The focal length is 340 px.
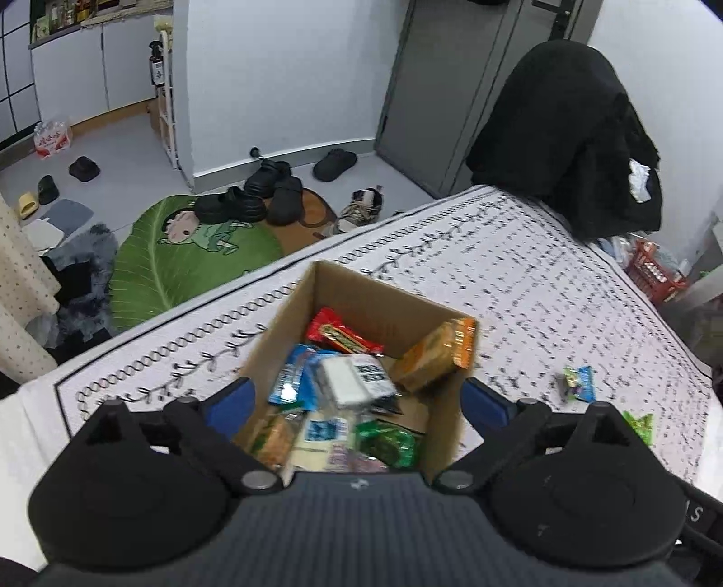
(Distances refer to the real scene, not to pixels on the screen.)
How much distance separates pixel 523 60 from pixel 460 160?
68.3 cm

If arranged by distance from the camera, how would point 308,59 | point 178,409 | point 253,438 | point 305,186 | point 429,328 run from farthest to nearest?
1. point 305,186
2. point 308,59
3. point 429,328
4. point 253,438
5. point 178,409

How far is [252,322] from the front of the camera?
1.101 feet

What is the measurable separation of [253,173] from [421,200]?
2.345ft

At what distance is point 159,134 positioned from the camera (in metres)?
1.41

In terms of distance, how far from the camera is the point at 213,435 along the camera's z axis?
74 mm

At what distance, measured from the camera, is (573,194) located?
1.655 feet

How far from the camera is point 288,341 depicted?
11.18 inches

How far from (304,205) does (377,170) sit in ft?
1.57

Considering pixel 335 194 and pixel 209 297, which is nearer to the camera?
pixel 209 297

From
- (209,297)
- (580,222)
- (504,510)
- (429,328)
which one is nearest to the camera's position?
(504,510)

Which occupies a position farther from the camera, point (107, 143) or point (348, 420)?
point (107, 143)

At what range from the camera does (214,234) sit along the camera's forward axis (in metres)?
1.02

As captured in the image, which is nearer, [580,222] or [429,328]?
[429,328]

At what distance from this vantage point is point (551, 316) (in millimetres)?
411

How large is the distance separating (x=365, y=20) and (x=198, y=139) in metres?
0.80

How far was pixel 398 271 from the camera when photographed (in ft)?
1.37

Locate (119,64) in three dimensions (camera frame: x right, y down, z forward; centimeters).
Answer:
(-146.4, -144.6, 125.8)

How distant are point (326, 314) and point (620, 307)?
0.50 meters

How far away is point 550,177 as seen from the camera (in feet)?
1.69

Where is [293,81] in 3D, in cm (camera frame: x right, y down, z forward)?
(-24.8, -83.3, 105.9)

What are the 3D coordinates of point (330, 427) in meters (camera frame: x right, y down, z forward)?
(-0.021, 0.097, 0.245)

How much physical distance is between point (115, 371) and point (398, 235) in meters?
0.38
